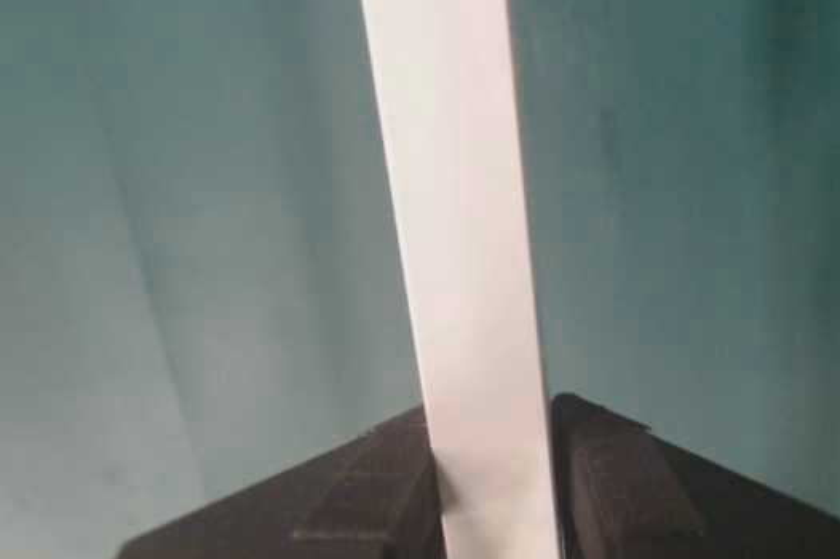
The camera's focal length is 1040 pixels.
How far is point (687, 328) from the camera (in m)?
0.467
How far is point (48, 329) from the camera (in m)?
0.473
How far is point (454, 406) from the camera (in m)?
0.126
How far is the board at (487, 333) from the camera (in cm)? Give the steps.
True span ≈ 1.5 cm
Opposite edges: (414, 342), (537, 327)
Span in pixels = √((537 - 414)² + (342 - 327)²) = 124 px
Depth = focal length · true span / span in pixels = 1040 · 1.5 / 124 = 12.6 cm
